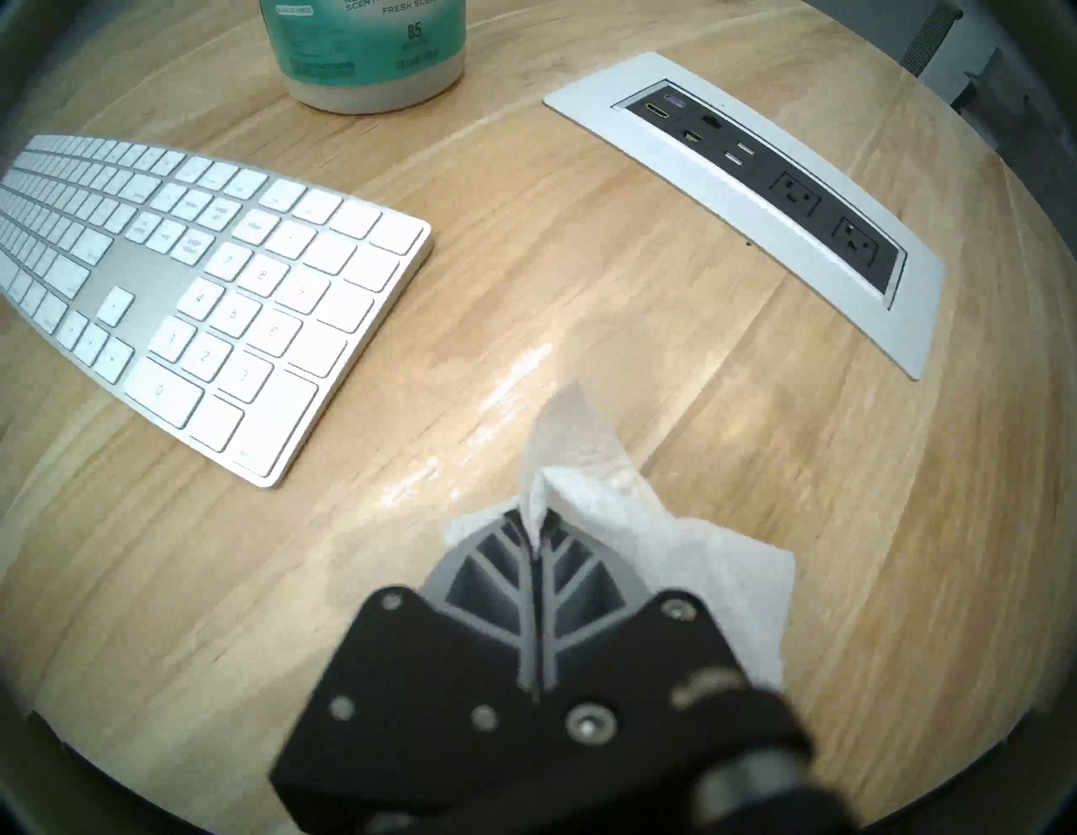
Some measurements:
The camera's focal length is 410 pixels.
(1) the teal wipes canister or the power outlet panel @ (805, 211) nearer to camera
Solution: the teal wipes canister
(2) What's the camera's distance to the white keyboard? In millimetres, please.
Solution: 138mm
